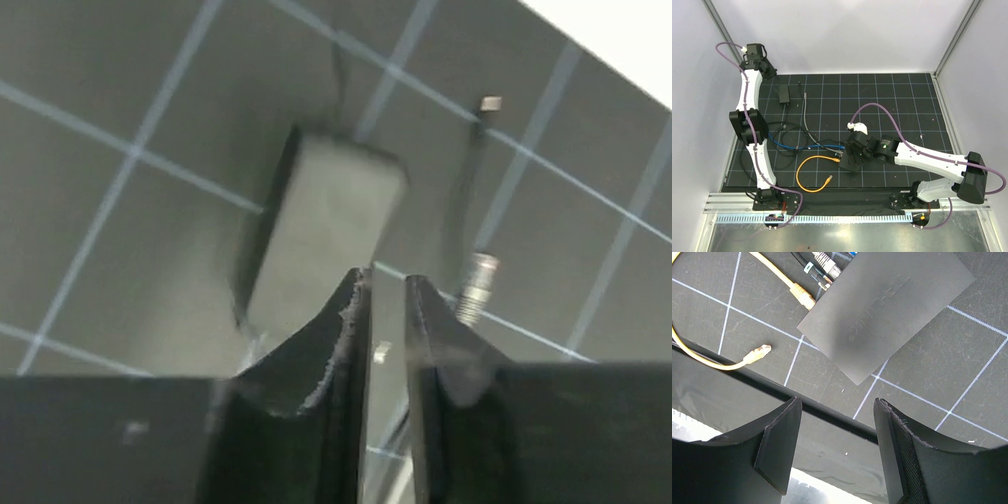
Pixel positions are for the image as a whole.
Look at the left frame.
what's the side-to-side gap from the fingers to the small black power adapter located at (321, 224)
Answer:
4.2cm to the left
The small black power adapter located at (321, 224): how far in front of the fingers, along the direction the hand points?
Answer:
12.3cm
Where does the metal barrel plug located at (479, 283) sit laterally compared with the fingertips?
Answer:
5.6cm to the right
